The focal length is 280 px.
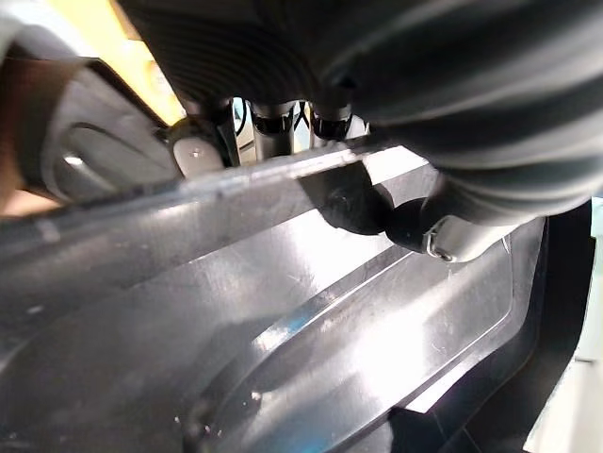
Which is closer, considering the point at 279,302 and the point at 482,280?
the point at 279,302

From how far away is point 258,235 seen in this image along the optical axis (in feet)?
0.309

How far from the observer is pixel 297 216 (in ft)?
0.323

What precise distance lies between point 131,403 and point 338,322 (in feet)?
0.280

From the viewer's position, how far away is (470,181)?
65mm

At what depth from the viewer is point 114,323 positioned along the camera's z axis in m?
0.079

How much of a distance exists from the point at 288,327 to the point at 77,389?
2.76 inches

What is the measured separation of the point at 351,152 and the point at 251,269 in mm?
51

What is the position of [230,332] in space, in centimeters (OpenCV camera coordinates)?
(-2.9, 3.5, 10.4)

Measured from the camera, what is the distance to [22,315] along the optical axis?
63 millimetres

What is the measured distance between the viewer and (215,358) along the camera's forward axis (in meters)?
0.105

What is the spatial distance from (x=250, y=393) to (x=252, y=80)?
125mm

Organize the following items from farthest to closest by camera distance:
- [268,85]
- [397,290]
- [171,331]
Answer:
1. [397,290]
2. [171,331]
3. [268,85]

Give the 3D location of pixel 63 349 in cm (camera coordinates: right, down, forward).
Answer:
(-6.4, 2.9, 7.4)

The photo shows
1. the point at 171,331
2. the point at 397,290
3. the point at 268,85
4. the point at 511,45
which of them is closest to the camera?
the point at 511,45

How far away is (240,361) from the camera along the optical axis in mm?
111

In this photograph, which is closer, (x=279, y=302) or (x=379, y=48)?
(x=379, y=48)

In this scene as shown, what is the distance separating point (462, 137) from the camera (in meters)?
0.054

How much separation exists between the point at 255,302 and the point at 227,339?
1.7 centimetres

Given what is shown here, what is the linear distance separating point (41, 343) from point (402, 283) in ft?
0.470

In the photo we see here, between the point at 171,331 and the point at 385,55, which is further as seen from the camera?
the point at 171,331

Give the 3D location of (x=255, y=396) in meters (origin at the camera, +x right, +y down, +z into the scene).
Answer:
(-0.026, 0.077, 0.137)

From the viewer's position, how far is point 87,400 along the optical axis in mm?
92
